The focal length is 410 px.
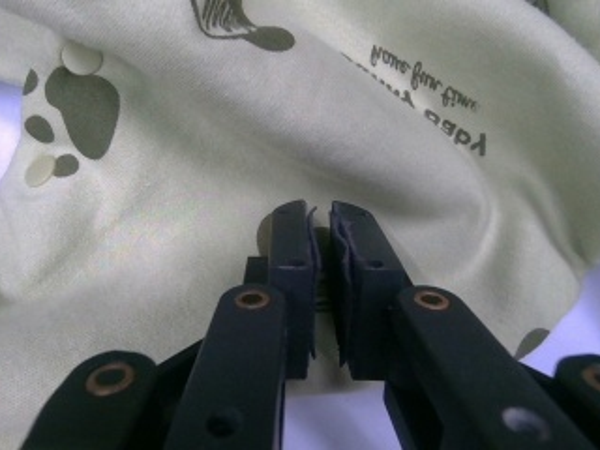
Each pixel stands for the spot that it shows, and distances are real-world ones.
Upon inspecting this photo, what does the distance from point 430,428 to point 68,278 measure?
88 mm

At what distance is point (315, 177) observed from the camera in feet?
0.375

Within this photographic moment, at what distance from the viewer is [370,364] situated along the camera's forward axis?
0.269ft

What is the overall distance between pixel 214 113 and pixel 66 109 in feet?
0.126

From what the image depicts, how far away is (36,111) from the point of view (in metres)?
0.102

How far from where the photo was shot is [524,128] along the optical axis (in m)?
0.124

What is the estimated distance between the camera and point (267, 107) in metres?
0.100

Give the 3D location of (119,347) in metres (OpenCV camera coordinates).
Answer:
(-0.043, 0.030, 0.096)

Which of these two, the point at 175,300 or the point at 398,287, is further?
the point at 175,300

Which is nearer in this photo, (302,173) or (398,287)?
(398,287)

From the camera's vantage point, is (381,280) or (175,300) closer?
(381,280)

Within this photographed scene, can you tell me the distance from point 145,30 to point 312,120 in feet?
0.179

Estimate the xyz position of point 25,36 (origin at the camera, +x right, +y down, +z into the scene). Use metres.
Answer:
(-0.070, -0.048, 0.101)

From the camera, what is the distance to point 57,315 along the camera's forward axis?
96 millimetres

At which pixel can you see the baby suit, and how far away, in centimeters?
[199, 188], 11.1 centimeters

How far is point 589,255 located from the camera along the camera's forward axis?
128 millimetres

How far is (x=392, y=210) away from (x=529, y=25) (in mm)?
60

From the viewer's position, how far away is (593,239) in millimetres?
124
